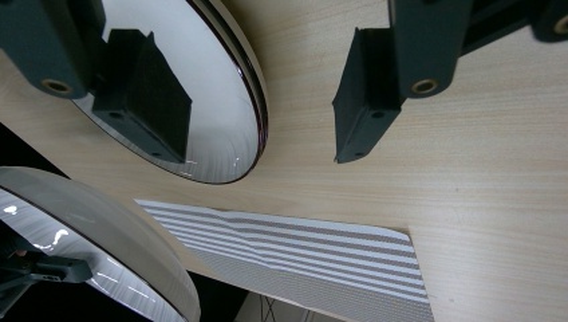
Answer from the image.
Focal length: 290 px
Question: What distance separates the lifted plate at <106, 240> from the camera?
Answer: The picture puts the lifted plate at <106, 240> at a depth of 17.9 centimetres.

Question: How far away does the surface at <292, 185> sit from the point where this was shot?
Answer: The camera is separated from the surface at <292, 185> by 26.7 centimetres.

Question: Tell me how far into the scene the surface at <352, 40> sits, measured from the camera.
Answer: Along the camera's viewing axis, the surface at <352, 40> is 7.9 centimetres out.

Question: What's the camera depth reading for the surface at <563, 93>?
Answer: Looking through the camera, the surface at <563, 93> is about 12.7 centimetres away.

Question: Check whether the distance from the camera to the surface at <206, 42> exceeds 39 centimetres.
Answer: No

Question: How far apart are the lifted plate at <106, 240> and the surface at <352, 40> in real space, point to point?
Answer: distance from the lifted plate at <106, 240> to the surface at <352, 40> is roughly 18.2 centimetres

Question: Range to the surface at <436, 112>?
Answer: The distance between the camera and the surface at <436, 112> comes out to 15.7 centimetres.

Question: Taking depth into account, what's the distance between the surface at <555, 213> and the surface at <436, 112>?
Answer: In the real scene, the surface at <555, 213> and the surface at <436, 112> are separated by 10.0 centimetres, point to point.

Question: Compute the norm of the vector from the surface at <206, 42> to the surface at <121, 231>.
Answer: Taking depth into account, the surface at <206, 42> and the surface at <121, 231> are 13.3 centimetres apart.

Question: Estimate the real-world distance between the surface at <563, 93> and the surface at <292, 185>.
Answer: The distance from the surface at <563, 93> to the surface at <292, 185> is 18.9 centimetres.

